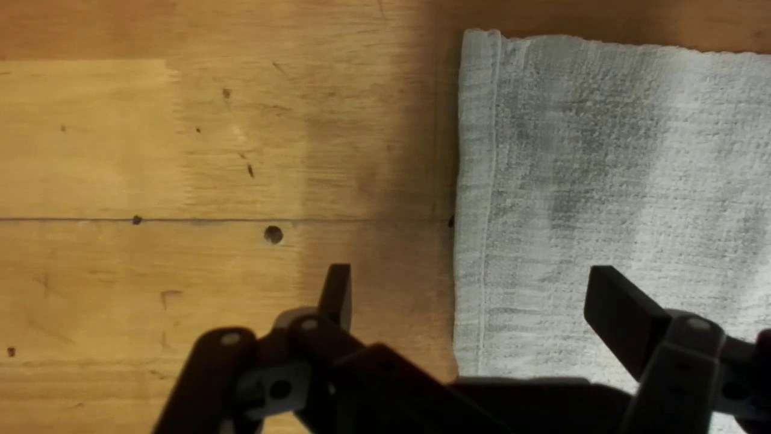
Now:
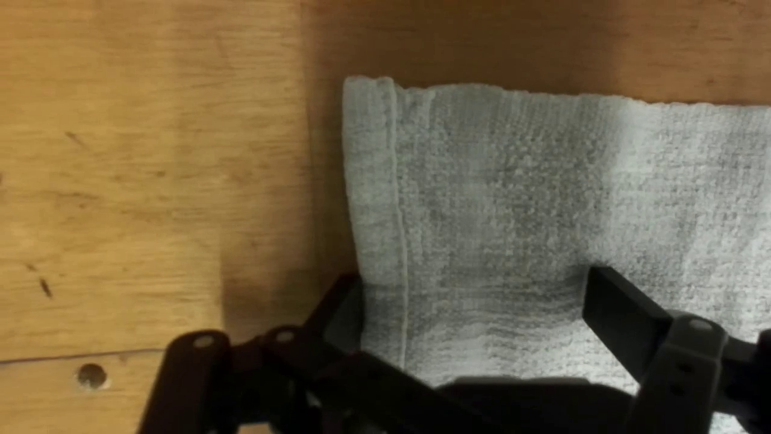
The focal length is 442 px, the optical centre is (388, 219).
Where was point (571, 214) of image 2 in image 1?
[626, 138]
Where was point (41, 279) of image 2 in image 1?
[248, 165]
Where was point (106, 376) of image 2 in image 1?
[282, 235]
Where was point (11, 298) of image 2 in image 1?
[229, 176]
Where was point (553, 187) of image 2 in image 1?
[614, 116]
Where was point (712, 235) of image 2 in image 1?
[746, 160]
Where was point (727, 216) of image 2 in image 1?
[760, 144]
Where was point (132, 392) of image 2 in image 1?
[299, 248]
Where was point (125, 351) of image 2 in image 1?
[296, 219]
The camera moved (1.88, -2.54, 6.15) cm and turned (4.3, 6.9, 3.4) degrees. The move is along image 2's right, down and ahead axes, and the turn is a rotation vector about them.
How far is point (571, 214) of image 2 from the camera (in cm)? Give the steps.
Match in image 1: (626, 138)
Lens distortion: small
Corrected for the turn = (626, 138) rotated by (-4.3, -6.9, -3.4) degrees = (555, 164)
Parallax in y = 164 - 214 = -50 px
Pixels from centre = 164 - 219 = -55 px
Depth = (focal length · move down - pixels from centre · move ahead) / parallax = (442 · (-2.54) - (-55) · 6.15) / (-50) = (-1122.68 - (-338.25)) / (-50) = -784.43 / (-50) = 15.7 cm
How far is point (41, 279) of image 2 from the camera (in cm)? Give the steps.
Match in image 1: (248, 165)
Lens distortion: small
Corrected for the turn = (248, 165) rotated by (-4.3, -6.9, -3.4) degrees = (186, 207)
Parallax in x = 186 - 41 = 145 px
Pixels from centre = 186 - 388 = -202 px
Depth = (focal length · move right - pixels from centre · move ahead) / parallax = (442 · 1.88 - (-202) · 6.15) / 145 = (830.96 - (-1242.3)) / 145 = 2073.26 / 145 = 14.3 cm
